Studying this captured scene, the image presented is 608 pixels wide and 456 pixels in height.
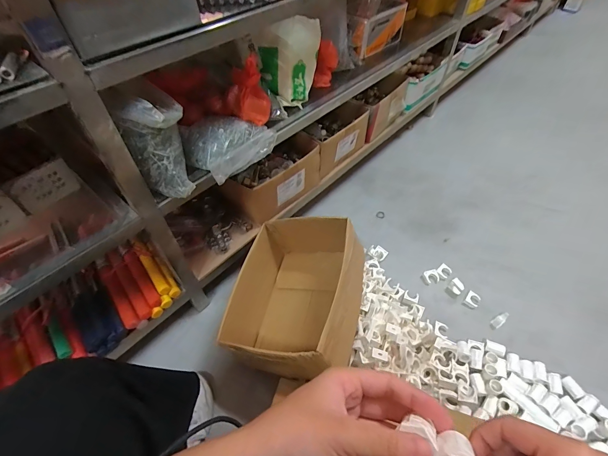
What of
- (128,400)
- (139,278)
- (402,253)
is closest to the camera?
(128,400)

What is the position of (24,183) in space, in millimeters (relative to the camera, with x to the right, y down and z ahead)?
(-392, -62, 445)

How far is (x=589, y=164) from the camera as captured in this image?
1.047 meters

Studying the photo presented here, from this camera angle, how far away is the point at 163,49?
392 millimetres

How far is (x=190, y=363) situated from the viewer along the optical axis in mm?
656

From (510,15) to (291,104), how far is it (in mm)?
1270

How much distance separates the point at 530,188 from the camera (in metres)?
1.005

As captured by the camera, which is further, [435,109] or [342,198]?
[435,109]

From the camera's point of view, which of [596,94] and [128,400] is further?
[596,94]

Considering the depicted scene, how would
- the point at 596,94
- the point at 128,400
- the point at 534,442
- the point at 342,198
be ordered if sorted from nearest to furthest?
1. the point at 534,442
2. the point at 128,400
3. the point at 342,198
4. the point at 596,94

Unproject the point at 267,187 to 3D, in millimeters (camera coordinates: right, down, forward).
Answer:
(-82, -90, 710)

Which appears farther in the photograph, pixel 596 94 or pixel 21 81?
pixel 596 94

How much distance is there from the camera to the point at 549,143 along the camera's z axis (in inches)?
44.23

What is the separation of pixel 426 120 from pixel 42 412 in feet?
4.338

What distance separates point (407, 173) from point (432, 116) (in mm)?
373

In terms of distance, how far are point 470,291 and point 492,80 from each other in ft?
3.484

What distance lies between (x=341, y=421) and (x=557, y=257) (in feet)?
2.998

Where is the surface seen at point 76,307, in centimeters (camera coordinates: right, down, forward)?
(-42.8, 14.9, 59.7)

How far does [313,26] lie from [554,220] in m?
0.861

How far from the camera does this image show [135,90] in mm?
404

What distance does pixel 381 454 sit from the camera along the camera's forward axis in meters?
0.178

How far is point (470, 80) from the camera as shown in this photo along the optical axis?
1368 millimetres

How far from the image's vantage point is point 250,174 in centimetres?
71.5
